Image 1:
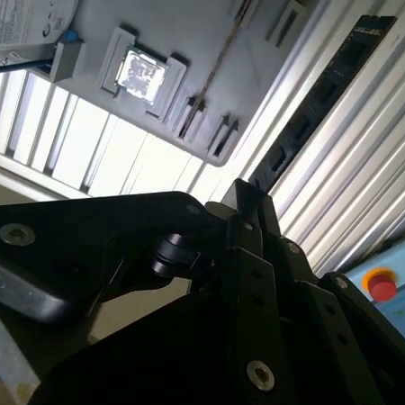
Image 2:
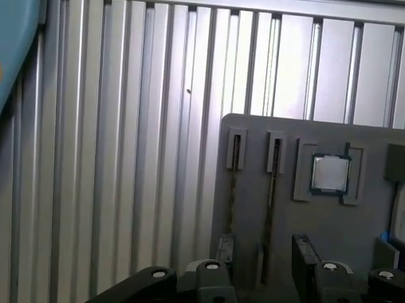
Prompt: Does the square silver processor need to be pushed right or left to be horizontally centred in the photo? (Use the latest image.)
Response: left

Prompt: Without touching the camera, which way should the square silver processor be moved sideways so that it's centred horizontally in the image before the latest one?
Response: right

